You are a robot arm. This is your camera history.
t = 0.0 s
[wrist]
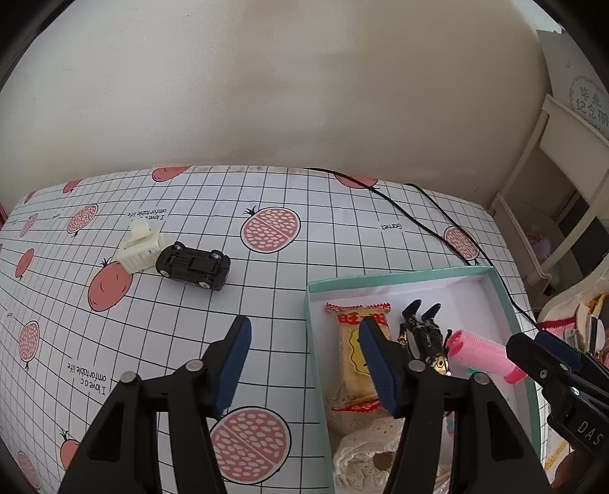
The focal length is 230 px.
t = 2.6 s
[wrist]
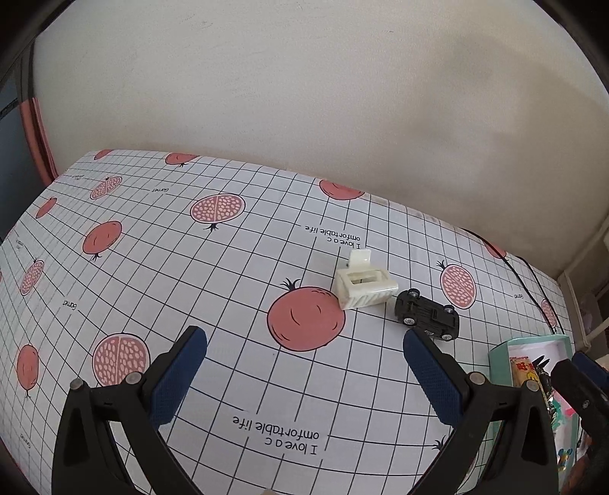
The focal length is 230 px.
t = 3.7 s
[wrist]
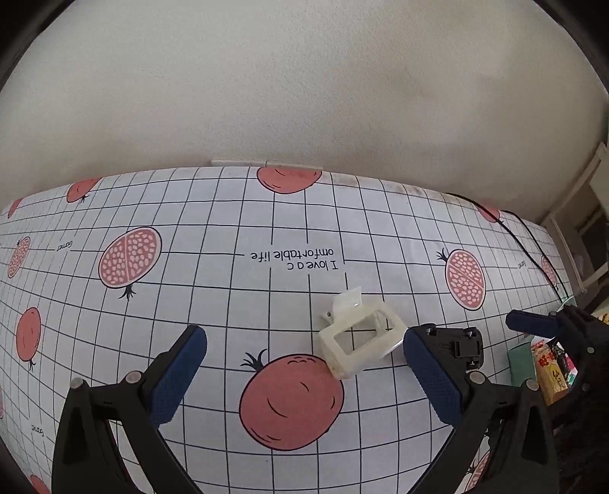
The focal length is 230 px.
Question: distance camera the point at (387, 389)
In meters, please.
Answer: 0.140 m

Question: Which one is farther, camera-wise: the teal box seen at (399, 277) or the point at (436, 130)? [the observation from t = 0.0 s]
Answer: the point at (436, 130)

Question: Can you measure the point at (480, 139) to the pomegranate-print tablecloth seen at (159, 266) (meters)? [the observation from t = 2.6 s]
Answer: 0.494 m

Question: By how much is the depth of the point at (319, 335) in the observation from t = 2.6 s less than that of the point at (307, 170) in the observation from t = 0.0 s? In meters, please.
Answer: 0.127 m

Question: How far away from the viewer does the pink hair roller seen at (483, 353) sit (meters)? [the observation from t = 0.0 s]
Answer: 0.140 m

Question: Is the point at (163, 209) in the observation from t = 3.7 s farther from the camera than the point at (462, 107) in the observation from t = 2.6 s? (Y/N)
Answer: N

